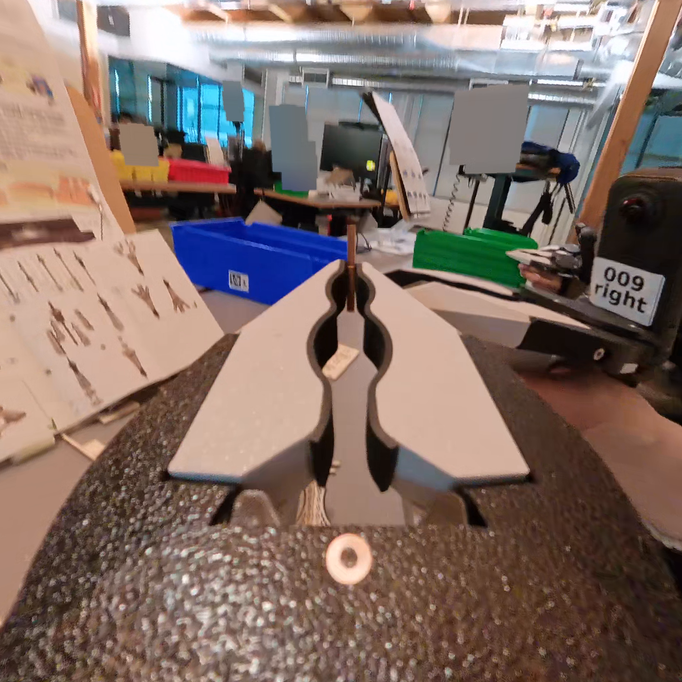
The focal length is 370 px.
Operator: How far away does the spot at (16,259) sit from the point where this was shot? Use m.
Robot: 0.335 metres
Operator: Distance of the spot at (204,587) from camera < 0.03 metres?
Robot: no
